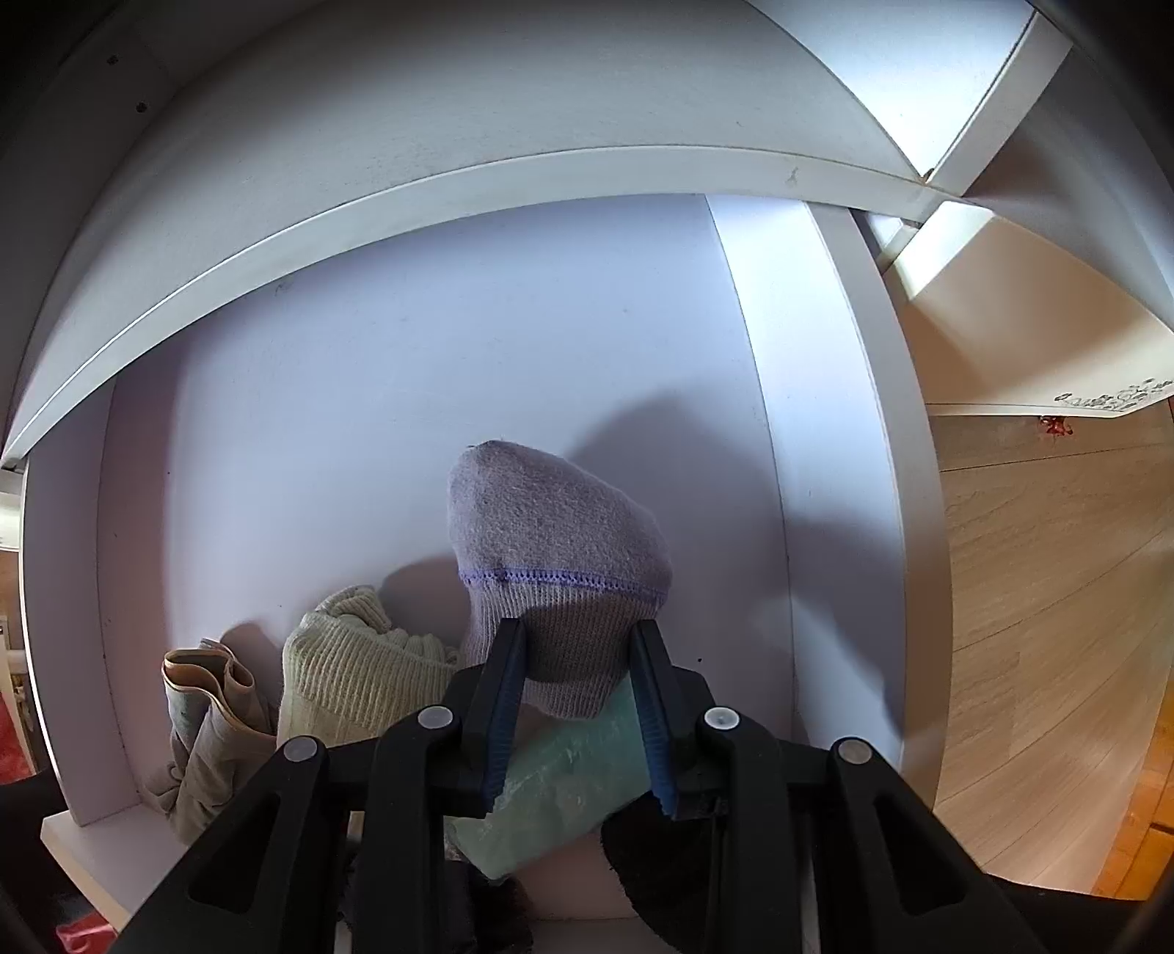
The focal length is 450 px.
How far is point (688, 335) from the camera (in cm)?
19.0
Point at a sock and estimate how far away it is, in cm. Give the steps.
Location: (552, 548)
Edge pixels: (449, 527), (630, 628)
Apparent size = sqrt((630 - 449)^2 + (628 - 527)^2) = 207 px
Actual size ≈ 6.0 cm
Distance = focal length * actual size / apparent size = 450 * 6.0 / 207 = 13.0 cm
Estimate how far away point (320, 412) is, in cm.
19.7
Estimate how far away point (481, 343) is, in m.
0.20
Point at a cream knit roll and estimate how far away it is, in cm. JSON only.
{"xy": [356, 674], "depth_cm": 14.2}
